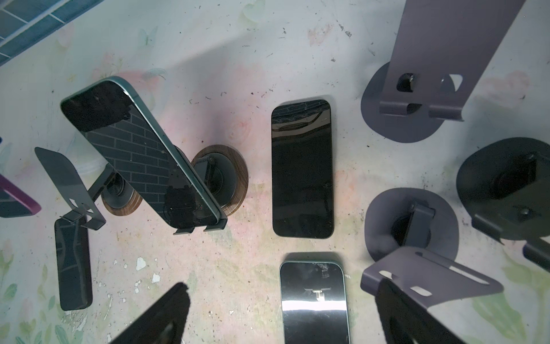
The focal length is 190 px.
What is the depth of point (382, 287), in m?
0.088
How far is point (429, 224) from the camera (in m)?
0.179
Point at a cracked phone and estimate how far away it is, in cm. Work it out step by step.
Pixel: (314, 304)
Edges: (281, 304), (346, 300)
Span in pixels = sqrt((346 - 281)**2 + (304 - 300)**2) = 65 px
Real span ~ 7.1 cm
Distance from the camera = focal length * real span / span in pixels = 190 * 7.1 / 65 = 20.8 cm
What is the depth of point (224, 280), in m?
0.254
